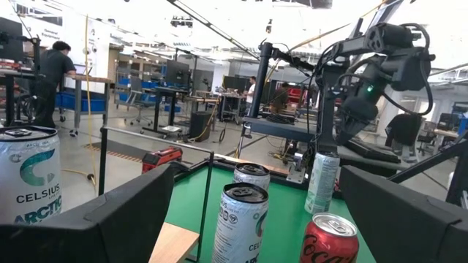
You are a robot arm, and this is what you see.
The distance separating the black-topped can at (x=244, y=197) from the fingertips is 16.3 cm.
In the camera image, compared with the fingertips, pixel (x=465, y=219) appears lower.
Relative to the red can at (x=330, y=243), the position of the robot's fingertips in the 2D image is higher.
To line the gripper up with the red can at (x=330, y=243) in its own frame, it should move 10.1 cm right and 16.0 cm down.
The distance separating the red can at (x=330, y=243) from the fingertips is 22.3 cm.
